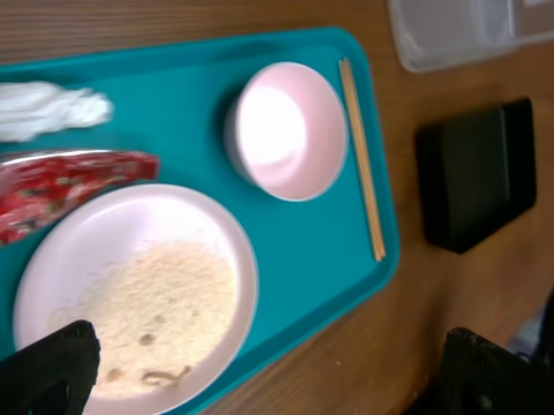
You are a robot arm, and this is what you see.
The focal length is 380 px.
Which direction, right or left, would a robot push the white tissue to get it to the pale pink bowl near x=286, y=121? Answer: right
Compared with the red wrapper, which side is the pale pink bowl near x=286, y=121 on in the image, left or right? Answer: right
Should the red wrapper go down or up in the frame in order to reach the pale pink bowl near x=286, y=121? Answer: up
